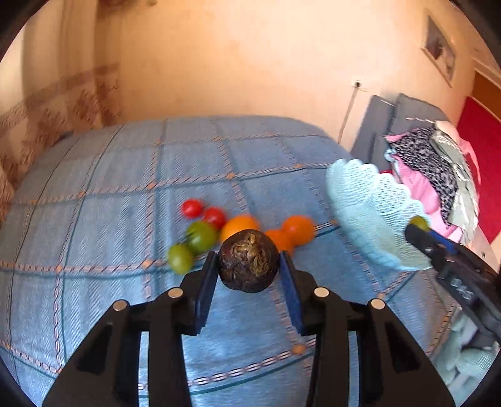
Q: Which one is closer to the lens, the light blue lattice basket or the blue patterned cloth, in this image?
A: blue patterned cloth
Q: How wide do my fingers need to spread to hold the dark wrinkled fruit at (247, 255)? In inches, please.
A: 1.4
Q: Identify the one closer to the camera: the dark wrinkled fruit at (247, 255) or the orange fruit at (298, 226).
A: dark wrinkled fruit
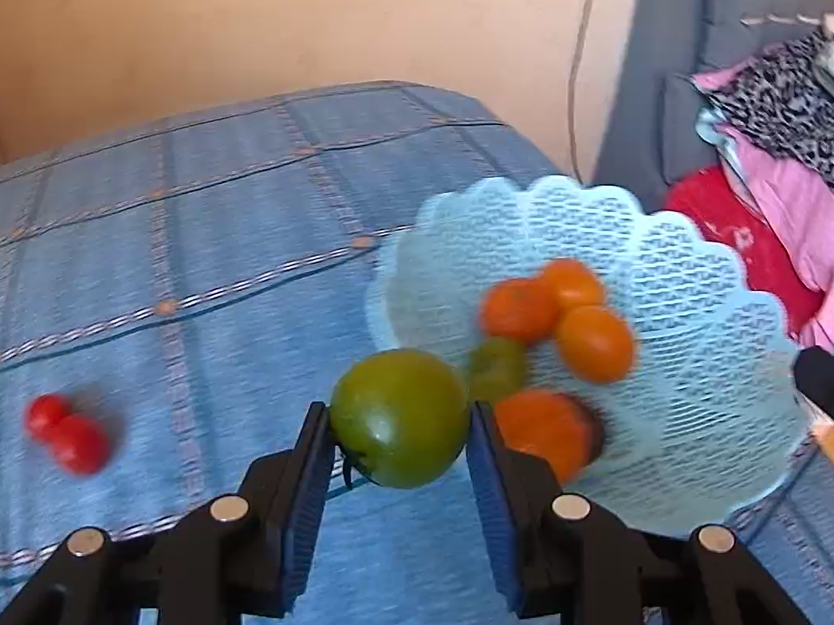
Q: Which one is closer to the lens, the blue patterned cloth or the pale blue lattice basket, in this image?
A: pale blue lattice basket
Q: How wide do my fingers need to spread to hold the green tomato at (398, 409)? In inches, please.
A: 1.3
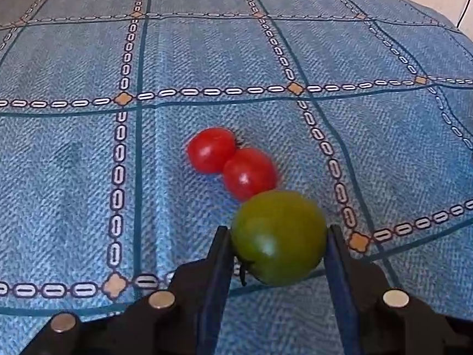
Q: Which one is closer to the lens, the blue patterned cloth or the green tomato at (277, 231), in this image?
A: green tomato
